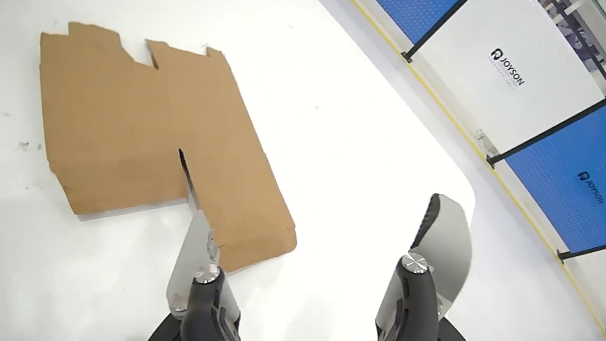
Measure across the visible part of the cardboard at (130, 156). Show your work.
Actual size ~ 15.9 cm
Endpoints: (61, 185), (245, 109)
Apparent size = sqrt((245 - 61)**2 + (185 - 109)**2) = 199 px
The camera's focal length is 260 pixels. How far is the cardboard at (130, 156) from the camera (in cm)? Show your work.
Distance = focal length * actual size / apparent size = 260 * 15.9 / 199 = 20.8 cm
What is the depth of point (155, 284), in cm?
16.4
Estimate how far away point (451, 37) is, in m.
2.219
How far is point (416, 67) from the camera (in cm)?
253.1
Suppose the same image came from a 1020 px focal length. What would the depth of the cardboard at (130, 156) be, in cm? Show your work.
Distance = focal length * actual size / apparent size = 1020 * 15.9 / 199 = 81.5 cm
